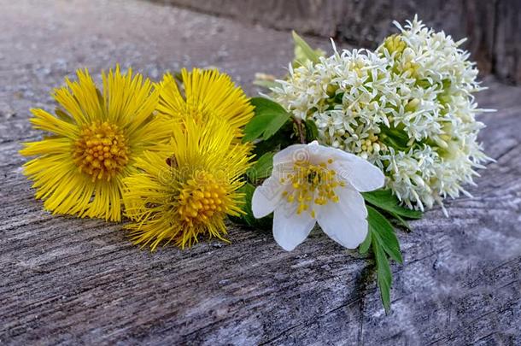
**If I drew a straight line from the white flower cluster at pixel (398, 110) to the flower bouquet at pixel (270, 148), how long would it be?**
~3.4 centimeters

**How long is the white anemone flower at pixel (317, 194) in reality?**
~3.0 centimeters

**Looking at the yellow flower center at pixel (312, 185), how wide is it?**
~1.3 centimeters

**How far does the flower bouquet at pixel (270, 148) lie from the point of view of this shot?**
~23.1 centimeters

